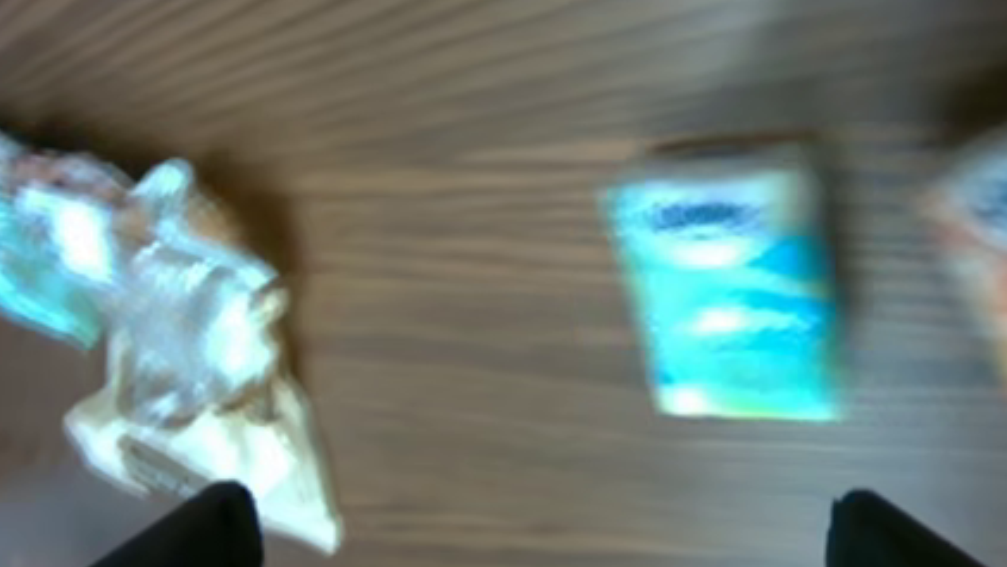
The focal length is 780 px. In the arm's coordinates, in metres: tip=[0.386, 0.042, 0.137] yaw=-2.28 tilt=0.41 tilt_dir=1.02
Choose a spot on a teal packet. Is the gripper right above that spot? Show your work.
Teal packet: at (715, 208)
Where the gripper would land: (752, 175)
Error right in the image ≈ -0.008 m
Error up in the image ≈ -0.009 m
Image right, in the arm's axes = (cos(yaw), sin(yaw)) = (cos(-2.28), sin(-2.28)) = (-0.651, -0.759)
Image up, in the arm's axes = (-sin(yaw), cos(yaw)) = (0.759, -0.651)
Move = error right · image right + error up · image up = -0.008 · (-0.651, -0.759) + (-0.009) · (0.759, -0.651) = (-0.002, 0.012) m
Goal = tip + move = (0.386, 0.042) + (-0.002, 0.012) = (0.384, 0.054) m
Length of the move = √((-0.002)² + 0.012²) = 0.012 m
Lined up (within 0.02 m)? 0.012 < 0.02, so yes
